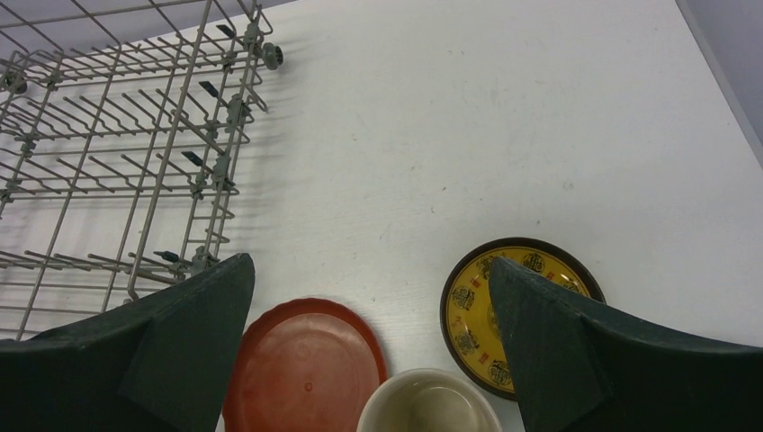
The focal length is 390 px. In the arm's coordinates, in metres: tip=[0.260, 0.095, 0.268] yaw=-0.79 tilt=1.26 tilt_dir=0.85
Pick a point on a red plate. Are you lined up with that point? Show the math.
Red plate: pixel (310, 369)
Where the gripper would land, going straight down: (433, 328)
Offset right in the image ≈ -0.126 m
Offset up in the image ≈ -0.038 m
Image right, in the arm's axes = (cos(yaw), sin(yaw)) = (cos(-0.79), sin(-0.79)) = (0.704, -0.710)
Image up, in the arm's axes = (-sin(yaw), cos(yaw)) = (0.710, 0.704)
Move = offset right × image right + offset up × image up = -0.126 × (0.704, -0.710) + (-0.038) × (0.710, 0.704) = (-0.116, 0.063) m
Goal = tip + move = (0.260, 0.095) + (-0.116, 0.063) = (0.144, 0.158) m
Distance to move = √((-0.116)² + 0.063²) = 0.132 m
Lined up (within 0.02 m)? 0.132 ≥ 0.02, so no
